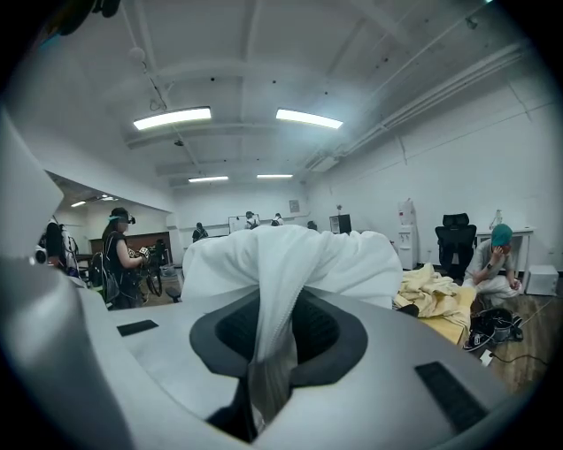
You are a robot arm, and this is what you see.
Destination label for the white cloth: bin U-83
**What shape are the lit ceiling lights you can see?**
Long and rectangular

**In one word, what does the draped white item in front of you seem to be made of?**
Fabric

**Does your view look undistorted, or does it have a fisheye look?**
Fisheye, with dark corners

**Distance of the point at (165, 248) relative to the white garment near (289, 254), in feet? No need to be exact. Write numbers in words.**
twenty feet

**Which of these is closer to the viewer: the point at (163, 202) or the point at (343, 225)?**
the point at (343, 225)

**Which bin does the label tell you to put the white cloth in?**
Bin U-83

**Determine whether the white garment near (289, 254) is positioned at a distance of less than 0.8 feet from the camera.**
yes

